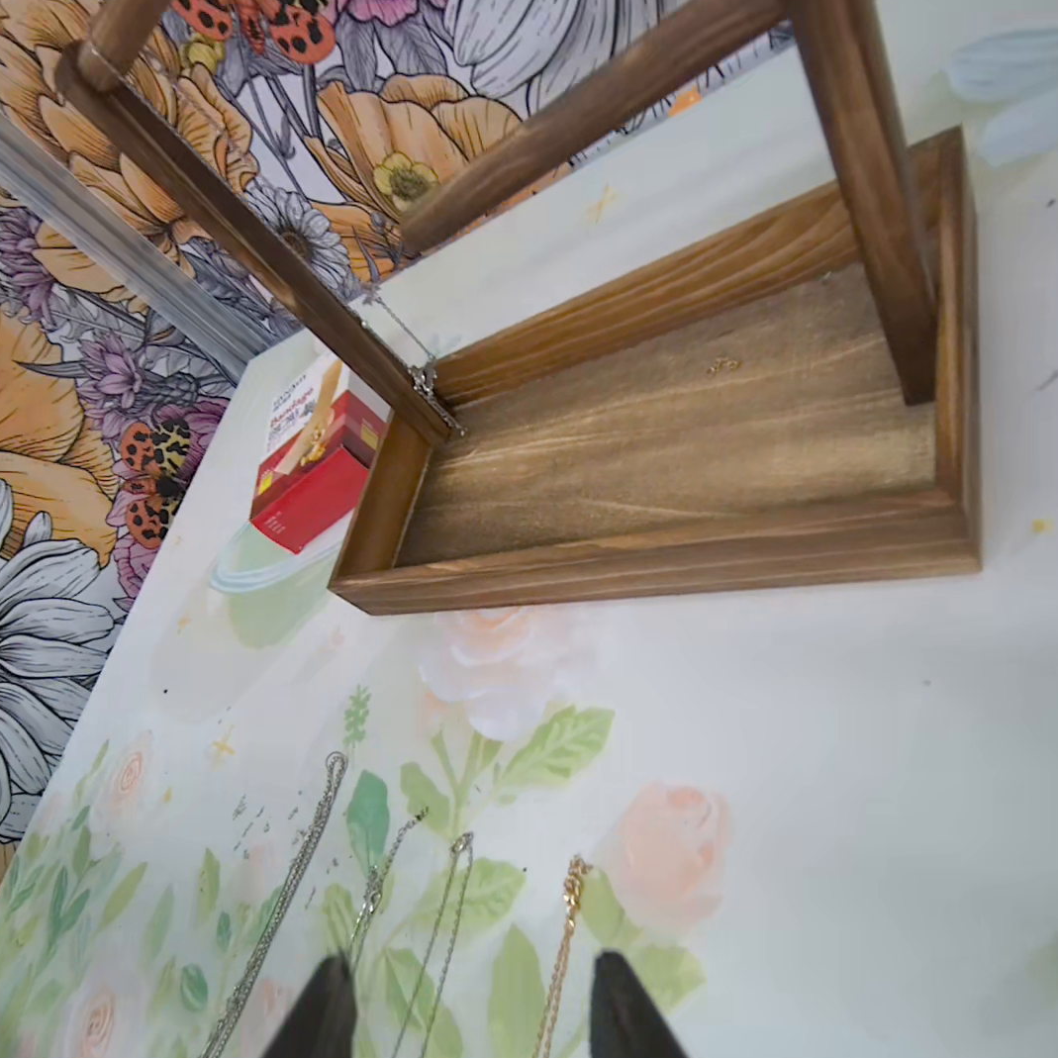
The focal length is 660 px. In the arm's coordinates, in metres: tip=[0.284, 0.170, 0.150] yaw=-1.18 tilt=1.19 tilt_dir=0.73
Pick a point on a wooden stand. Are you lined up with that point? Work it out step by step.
Wooden stand: at (707, 439)
Spot straight below the gripper: (809, 1036)
Error right in the picture ≈ 0.016 m, after correcting for the viewing angle (in raw pixels, the point is left of the landing spot)
Error up in the picture ≈ 0.211 m
Picture right, in the arm's axes = (cos(yaw), sin(yaw)) = (cos(-1.18), sin(-1.18)) = (0.381, -0.925)
Picture up, in the arm's axes = (-sin(yaw), cos(yaw)) = (0.925, 0.381)
Move = error right × picture right + error up × picture up = 0.016 × (0.381, -0.925) + 0.211 × (0.925, 0.381) = (0.201, 0.066) m
New position = tip + move = (0.284, 0.170) + (0.201, 0.066) = (0.485, 0.236) m
Length of the move = √(0.201² + 0.066²) = 0.212 m
Lined up (within 0.02 m)? 0.212 ≥ 0.02, so no
